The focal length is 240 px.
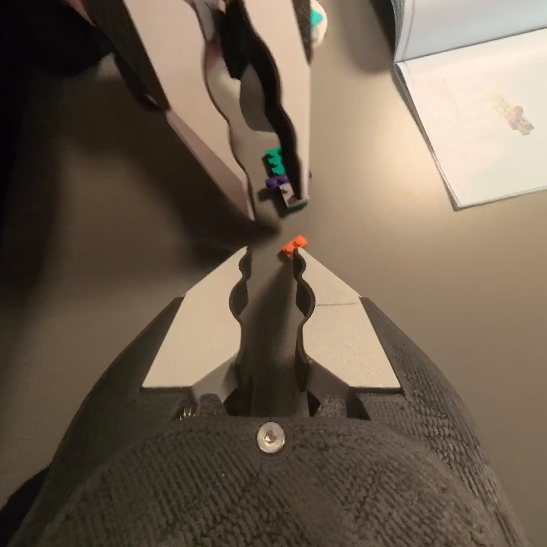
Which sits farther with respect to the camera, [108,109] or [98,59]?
[98,59]

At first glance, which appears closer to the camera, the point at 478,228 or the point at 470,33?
the point at 478,228

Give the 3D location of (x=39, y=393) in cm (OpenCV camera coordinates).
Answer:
(-14.3, 7.3, 14.8)

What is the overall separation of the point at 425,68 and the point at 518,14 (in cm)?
7.2

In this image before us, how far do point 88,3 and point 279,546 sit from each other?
0.533ft

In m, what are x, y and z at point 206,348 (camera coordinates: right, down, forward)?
(-0.021, 0.023, 0.075)

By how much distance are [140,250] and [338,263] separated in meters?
0.14

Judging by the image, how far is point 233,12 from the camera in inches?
4.26

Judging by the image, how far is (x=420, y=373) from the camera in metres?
0.07

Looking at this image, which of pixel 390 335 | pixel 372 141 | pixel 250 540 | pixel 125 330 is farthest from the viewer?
pixel 372 141

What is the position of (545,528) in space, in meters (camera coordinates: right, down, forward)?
(0.136, 0.127, 0.120)

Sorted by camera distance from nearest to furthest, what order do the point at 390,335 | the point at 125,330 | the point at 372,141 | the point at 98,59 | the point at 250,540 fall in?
the point at 250,540 → the point at 390,335 → the point at 125,330 → the point at 372,141 → the point at 98,59

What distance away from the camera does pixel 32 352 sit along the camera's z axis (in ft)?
0.50

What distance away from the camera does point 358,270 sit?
15.5cm

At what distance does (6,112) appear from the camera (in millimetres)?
183

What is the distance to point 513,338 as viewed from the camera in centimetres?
14.1

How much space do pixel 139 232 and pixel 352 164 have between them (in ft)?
0.52

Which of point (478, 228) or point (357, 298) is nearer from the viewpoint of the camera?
point (357, 298)

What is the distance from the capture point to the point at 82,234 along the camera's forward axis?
0.17m

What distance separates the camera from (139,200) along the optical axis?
174mm

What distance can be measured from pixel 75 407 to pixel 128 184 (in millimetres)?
151

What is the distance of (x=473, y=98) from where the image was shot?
17.6cm

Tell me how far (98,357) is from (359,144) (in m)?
0.23
